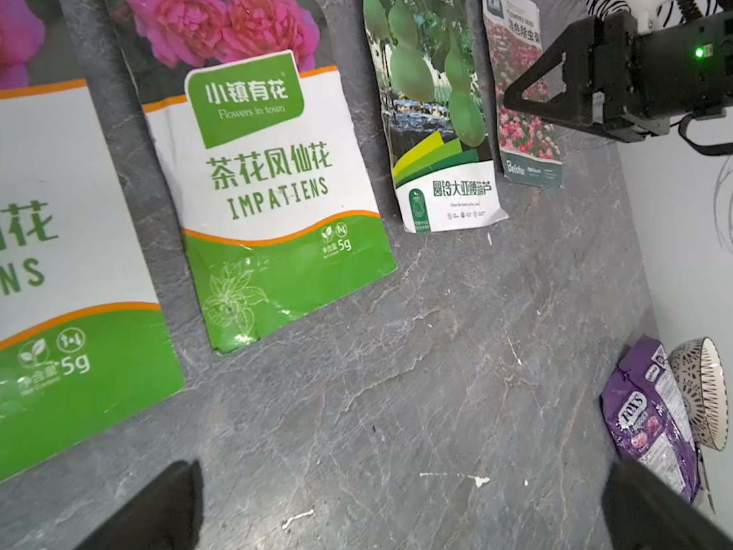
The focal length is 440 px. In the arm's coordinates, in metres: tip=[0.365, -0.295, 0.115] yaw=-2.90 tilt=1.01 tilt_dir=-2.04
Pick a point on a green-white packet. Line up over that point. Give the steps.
Green-white packet: pixel (224, 46)
Going straight down, the gripper lands at: (199, 414)
Error right in the picture ≈ -0.006 m (as if seen from straight overhead; perspective puts the point's pixel right of the landing spot)
Error up in the picture ≈ 0.144 m
Picture right, in the arm's axes = (cos(yaw), sin(yaw)) = (cos(-2.90), sin(-2.90)) = (-0.971, -0.239)
Picture up, in the arm's axes = (-sin(yaw), cos(yaw)) = (0.239, -0.971)
Move = error right × picture right + error up × picture up = -0.006 × (-0.971, -0.239) + 0.144 × (0.239, -0.971) = (0.040, -0.138) m
Target = tip + move = (0.365, -0.295) + (0.040, -0.138) = (0.405, -0.433) m
Length of the move = √(0.040² + (-0.138)²) = 0.144 m
Lined up before moving (within 0.02 m)? 0.144 ≥ 0.02, so no
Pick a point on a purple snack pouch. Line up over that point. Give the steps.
Purple snack pouch: pixel (643, 403)
Going straight down, the gripper lands at: (199, 414)
Error right in the picture ≈ 0.431 m
Error up in the picture ≈ -0.036 m (as if seen from straight overhead; perspective puts the point's pixel above the landing spot)
Picture right, in the arm's axes = (cos(yaw), sin(yaw)) = (cos(-2.90), sin(-2.90)) = (-0.971, -0.239)
Picture up, in the arm's axes = (-sin(yaw), cos(yaw)) = (0.239, -0.971)
Move = error right × picture right + error up × picture up = 0.431 × (-0.971, -0.239) + (-0.036) × (0.239, -0.971) = (-0.427, -0.068) m
Target = tip + move = (0.365, -0.295) + (-0.427, -0.068) = (-0.062, -0.363) m
Length of the move = √((-0.427)² + (-0.068)²) = 0.432 m
Lined up before moving (within 0.02 m)? 0.432 ≥ 0.02, so no
